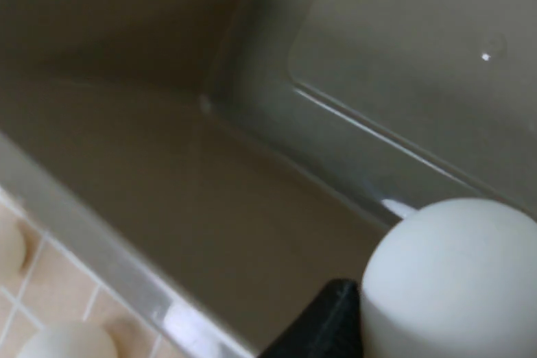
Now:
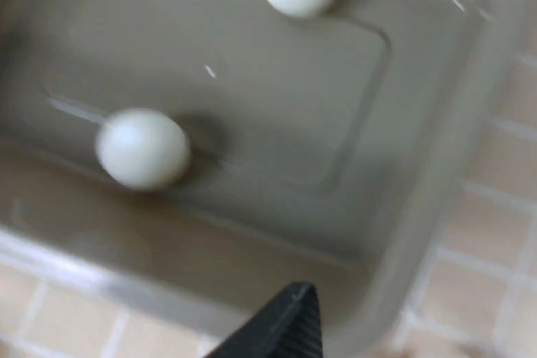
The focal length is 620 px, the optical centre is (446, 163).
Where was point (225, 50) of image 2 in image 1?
[513, 29]
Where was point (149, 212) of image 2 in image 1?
hidden
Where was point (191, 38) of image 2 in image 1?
[468, 10]
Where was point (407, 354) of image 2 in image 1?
out of view
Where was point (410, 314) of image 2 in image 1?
out of view
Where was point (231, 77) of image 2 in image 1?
[517, 70]
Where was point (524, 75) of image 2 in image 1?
out of view
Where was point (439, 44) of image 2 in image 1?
out of view
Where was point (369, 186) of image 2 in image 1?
out of view
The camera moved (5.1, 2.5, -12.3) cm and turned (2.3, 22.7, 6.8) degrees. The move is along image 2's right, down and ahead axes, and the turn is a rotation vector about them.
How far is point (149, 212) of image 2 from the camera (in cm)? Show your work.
Match in image 1: hidden, so can't triangulate
Depth by eye ≈ 31.5 cm
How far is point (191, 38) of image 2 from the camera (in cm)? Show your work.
Match in image 1: (468, 10)
Lens distortion: small
With the camera's turn undone = (468, 10) rotated by (-2.3, -22.7, -6.8) degrees = (195, 40)
Shift in x = 195 − 191 = 4 px, too small to triangulate
Depth by eye ≈ 34.8 cm
